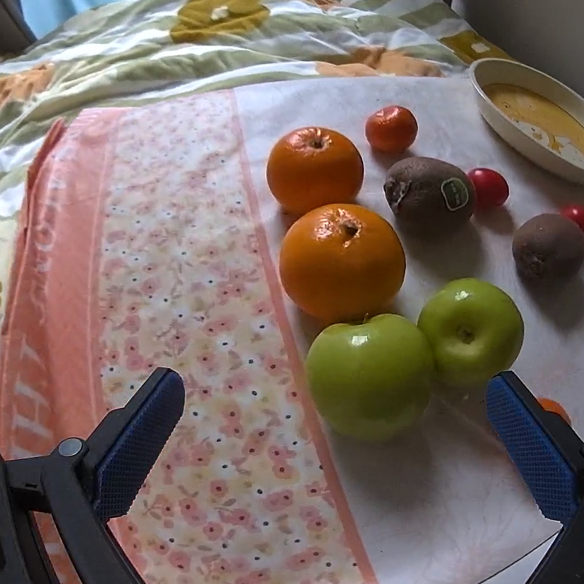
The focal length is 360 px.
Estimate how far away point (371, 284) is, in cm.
15.6
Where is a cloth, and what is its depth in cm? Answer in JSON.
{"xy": [162, 31], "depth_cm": 67.0}
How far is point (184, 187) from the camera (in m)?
0.223
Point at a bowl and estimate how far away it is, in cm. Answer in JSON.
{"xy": [488, 71], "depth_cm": 32.7}
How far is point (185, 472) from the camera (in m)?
0.137
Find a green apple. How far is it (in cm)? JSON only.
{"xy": [368, 374], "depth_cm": 12.7}
